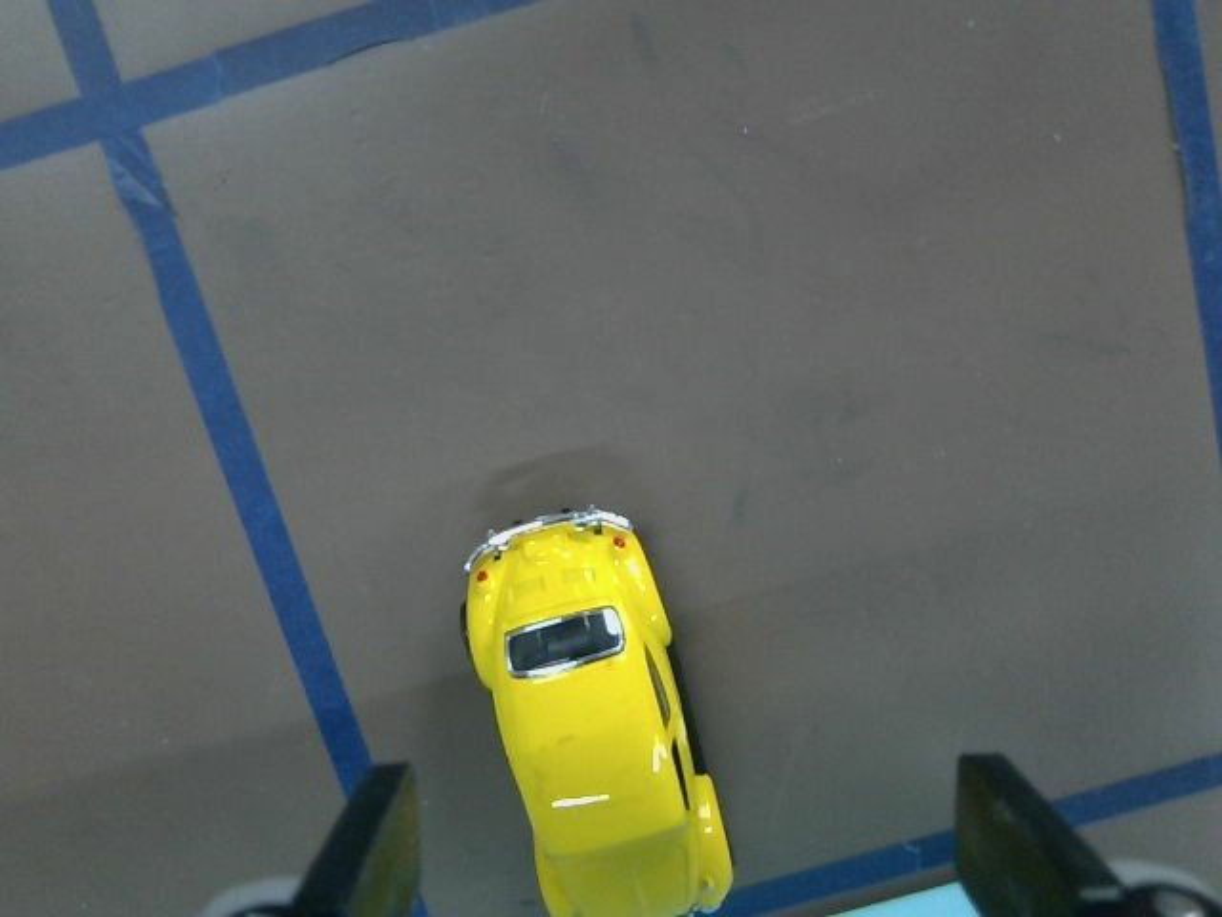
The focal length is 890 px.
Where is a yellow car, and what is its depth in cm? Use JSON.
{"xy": [566, 629], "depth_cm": 19.6}
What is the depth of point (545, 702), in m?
0.194
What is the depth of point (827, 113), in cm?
20.3
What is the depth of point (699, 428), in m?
0.217
